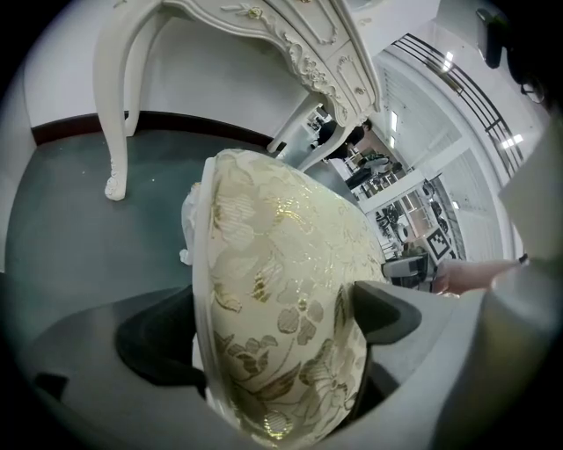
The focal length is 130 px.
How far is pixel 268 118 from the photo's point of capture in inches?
31.30

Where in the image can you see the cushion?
(273, 263)

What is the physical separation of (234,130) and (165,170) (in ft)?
1.808

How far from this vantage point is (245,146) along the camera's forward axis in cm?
88.4

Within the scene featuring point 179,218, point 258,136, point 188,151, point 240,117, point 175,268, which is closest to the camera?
point 175,268

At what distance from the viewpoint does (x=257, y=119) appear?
0.773 metres

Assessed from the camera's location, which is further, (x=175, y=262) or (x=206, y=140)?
(x=206, y=140)

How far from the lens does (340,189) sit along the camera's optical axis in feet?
6.338

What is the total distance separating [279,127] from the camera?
2.966 ft

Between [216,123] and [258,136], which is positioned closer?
[216,123]

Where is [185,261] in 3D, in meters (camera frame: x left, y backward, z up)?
(0.299, -0.354, -0.124)

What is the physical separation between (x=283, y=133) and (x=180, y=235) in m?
0.937

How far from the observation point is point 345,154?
204.6 centimetres

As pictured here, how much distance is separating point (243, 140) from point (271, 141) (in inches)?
9.15

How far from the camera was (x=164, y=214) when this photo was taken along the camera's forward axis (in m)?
0.376

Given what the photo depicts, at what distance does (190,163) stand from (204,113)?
337 mm

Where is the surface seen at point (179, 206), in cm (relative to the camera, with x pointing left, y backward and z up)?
(38.1, -42.5, 5.9)

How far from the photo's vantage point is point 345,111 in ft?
1.404
